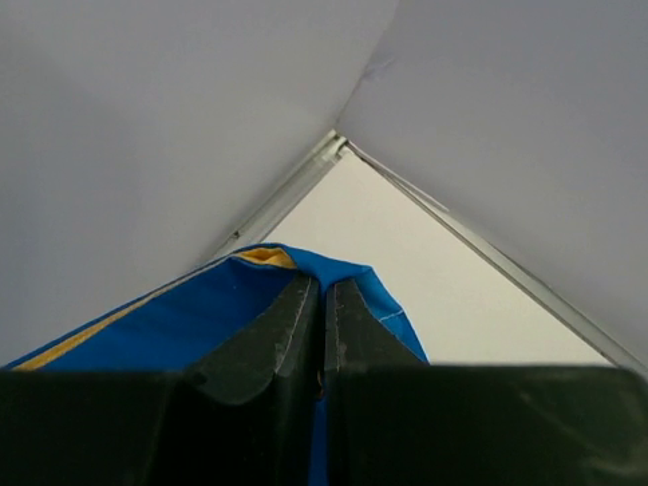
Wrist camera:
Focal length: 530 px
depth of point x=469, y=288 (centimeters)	75.2
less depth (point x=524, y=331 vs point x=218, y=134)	point x=218, y=134
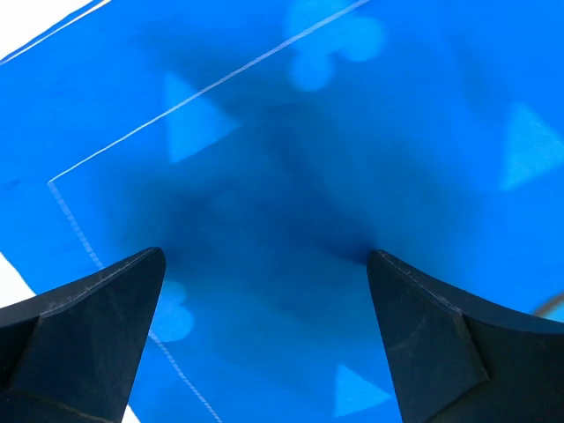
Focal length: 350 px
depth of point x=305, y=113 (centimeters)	13.6
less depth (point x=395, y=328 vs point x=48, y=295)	point x=48, y=295
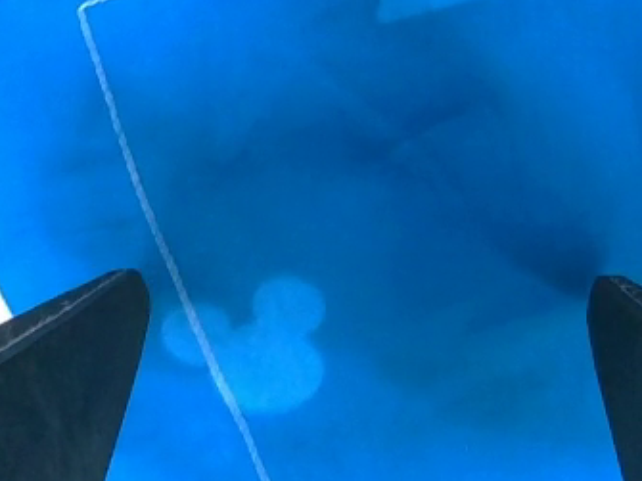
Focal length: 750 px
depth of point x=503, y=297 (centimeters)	15.2
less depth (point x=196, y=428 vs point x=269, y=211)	point x=269, y=211
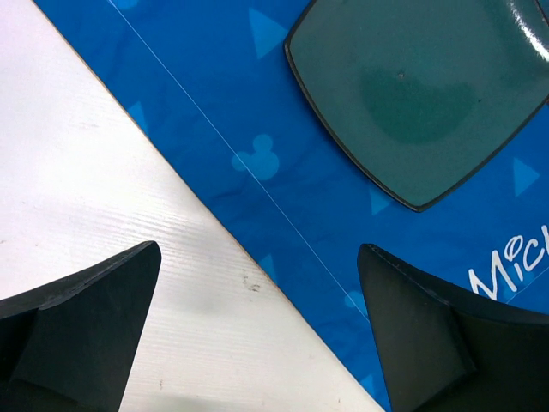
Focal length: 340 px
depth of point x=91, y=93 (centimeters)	24.0
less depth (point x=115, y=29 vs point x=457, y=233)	point x=115, y=29
